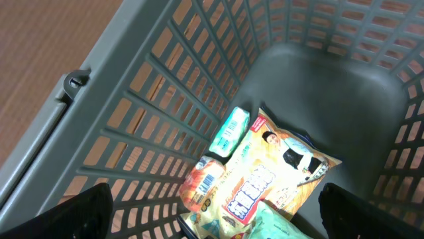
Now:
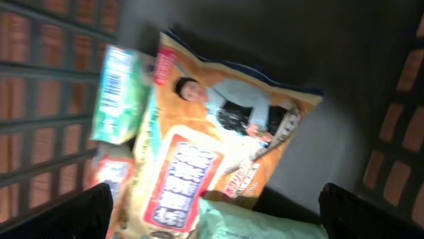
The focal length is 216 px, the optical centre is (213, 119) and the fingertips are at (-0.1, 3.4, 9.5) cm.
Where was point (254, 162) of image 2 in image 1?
[297, 187]
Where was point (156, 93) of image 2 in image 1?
[251, 135]
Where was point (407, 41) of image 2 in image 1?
[391, 146]
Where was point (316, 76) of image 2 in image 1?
[339, 152]
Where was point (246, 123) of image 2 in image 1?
[297, 163]
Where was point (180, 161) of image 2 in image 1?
[256, 175]
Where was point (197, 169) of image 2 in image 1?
[264, 182]
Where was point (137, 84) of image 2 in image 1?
[243, 128]
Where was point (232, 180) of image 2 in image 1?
[281, 196]
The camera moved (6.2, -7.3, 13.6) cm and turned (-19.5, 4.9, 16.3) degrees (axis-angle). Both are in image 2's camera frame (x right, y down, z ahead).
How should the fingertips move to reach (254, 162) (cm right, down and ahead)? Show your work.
Match in image 1: (297, 187)
Lens distortion: small
Without the rotation = (297, 187) rotated by (19.5, -4.9, -16.3) degrees = (279, 89)
Disparity in y = 89 - 162 = -73 px
Pixels from centre = 89 - 119 = -30 px
Depth = (focal length · move down - pixels from centre · move ahead) / disparity = (216 · (-7.3) - (-30) · 13.6) / (-73) = (-1576.8 - (-408)) / (-73) = -1168.8 / (-73) = 16.0 cm
Right of the camera = (x - centre x) · depth / focal length = (254 - 213) · 16.0 / 216 = 3.0 cm
Down from the camera = (y - centre y) · depth / focal length = (162 - 119) · 16.0 / 216 = 3.2 cm
Offset = (right, down, depth) - fingertips = (3.0, 3.2, 16.0) - (-0.1, 3.4, 9.5) = (3.1, -0.2, 6.5) cm
Between the fingers? no
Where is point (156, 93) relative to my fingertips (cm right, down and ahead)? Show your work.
Match in image 1: (251, 135)
Lens distortion: small
Without the rotation = (251, 135) rotated by (19.5, -4.9, -16.3) degrees = (226, 52)
Disparity in x = 226 - 156 = 70 px
Pixels from centre = 226 - 213 = 13 px
Depth = (focal length · move right - pixels from centre · move ahead) / disparity = (216 · 6.2 - 13 · 13.6) / 70 = (1339.2 - 176.8) / 70 = 1162.4 / 70 = 16.6 cm
Right of the camera = (x - centre x) · depth / focal length = (156 - 213) · 16.6 / 216 = -4.4 cm
Down from the camera = (y - centre y) · depth / focal length = (93 - 119) · 16.6 / 216 = -2.0 cm
Offset = (right, down, depth) - fingertips = (-4.4, -2.0, 16.6) - (-0.1, 3.4, 9.5) = (-4.3, -5.4, 7.1) cm
Between the fingers? no
